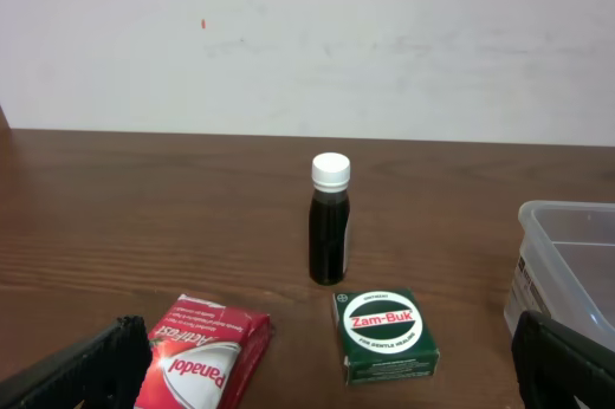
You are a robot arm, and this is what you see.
How far left or right of the fingertips is the white cap? Answer in a sentence.
It comes to 0.3 inches to the right.
Say the move that gets the fingers lined up with the green Zam-Buk box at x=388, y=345. Answer in a sentence.
Translate 1.8 inches to the right and 5.2 inches down.
In this picture, how far from the camera is the green Zam-Buk box? Answer in a sentence.
The depth is 10.2 inches.
Exercise: find the lateral displacement from the fingertips to the container at x=607, y=253. Tell me briefly.
Around 8.4 inches to the right.
